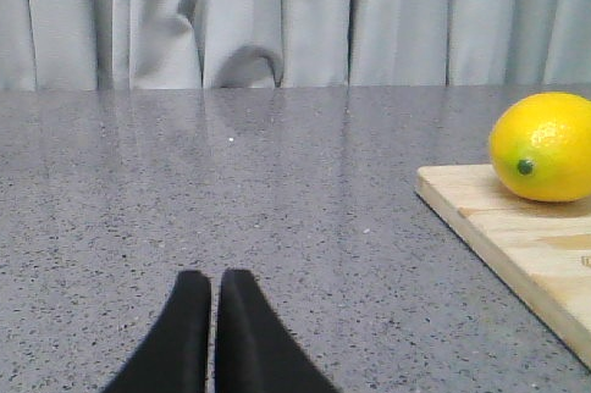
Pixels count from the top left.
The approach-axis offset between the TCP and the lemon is 21.0 centimeters.
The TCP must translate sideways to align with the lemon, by 18.4 centimeters right.
